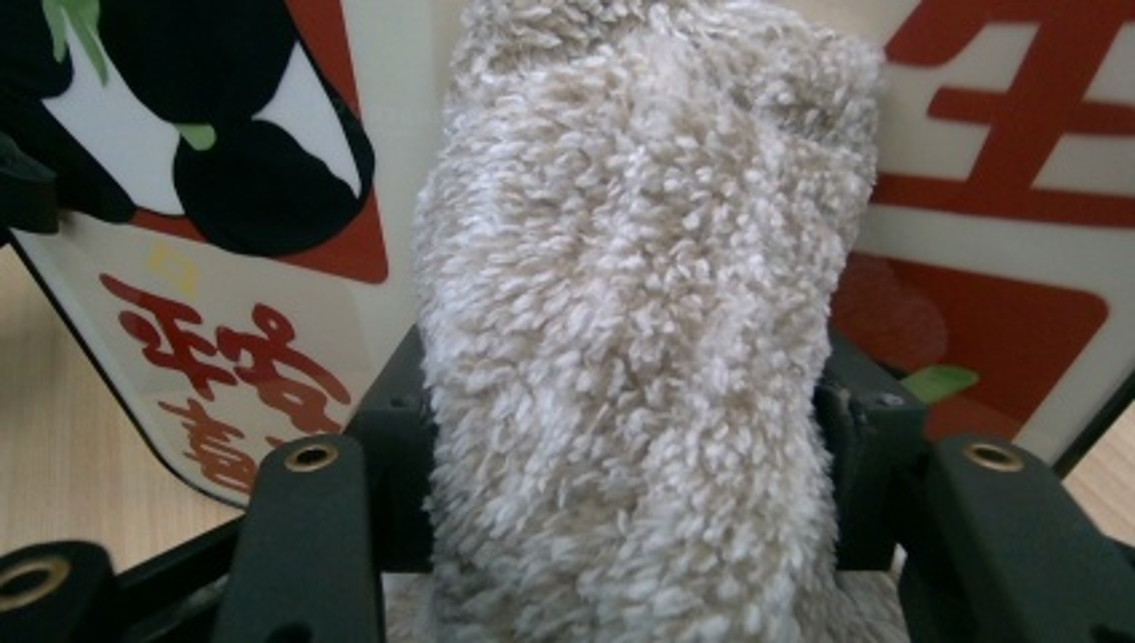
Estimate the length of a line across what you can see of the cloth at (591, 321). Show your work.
Actual span ≈ 5.3 cm
Opposite edges: (418, 321), (825, 321)
Span in the image = 825 − 418 = 407 px
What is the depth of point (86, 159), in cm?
15.9
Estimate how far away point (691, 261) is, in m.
0.071
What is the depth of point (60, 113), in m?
0.152
